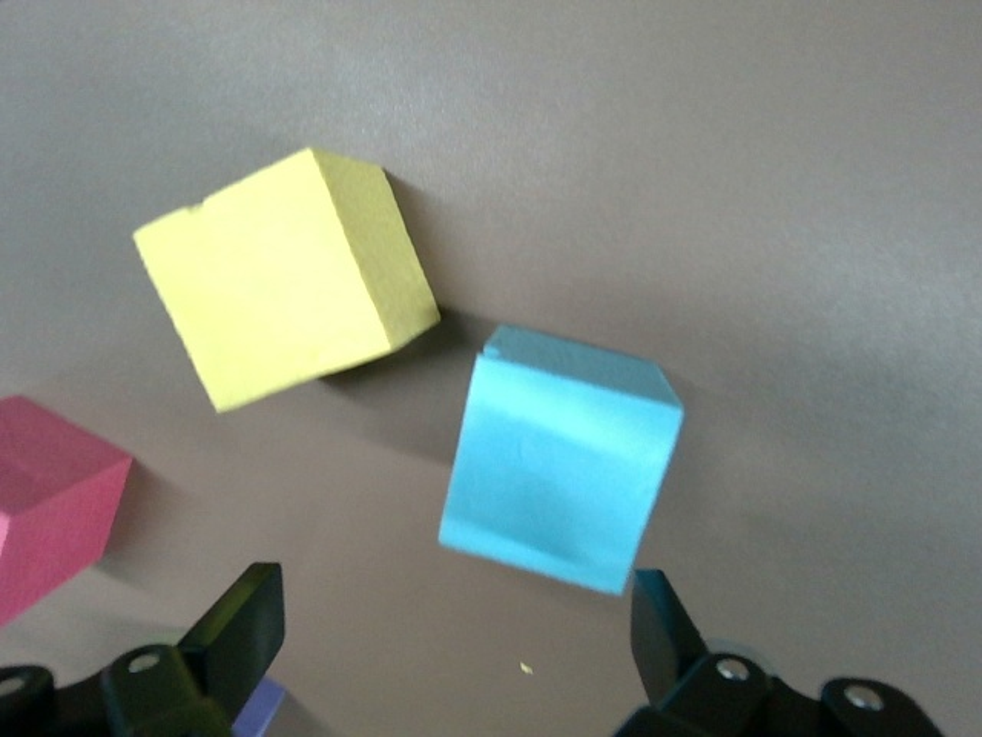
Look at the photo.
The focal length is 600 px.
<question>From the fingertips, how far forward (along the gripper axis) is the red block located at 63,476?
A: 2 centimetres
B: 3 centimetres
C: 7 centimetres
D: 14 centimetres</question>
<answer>C</answer>
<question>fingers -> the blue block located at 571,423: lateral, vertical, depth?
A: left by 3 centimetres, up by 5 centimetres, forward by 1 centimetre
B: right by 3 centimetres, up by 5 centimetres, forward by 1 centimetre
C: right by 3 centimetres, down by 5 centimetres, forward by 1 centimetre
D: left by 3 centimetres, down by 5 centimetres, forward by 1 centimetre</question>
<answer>B</answer>
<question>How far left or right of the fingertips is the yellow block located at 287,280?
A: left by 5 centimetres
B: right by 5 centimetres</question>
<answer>A</answer>
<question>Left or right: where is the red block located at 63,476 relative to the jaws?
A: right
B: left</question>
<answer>B</answer>
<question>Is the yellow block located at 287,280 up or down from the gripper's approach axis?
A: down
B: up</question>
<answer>B</answer>
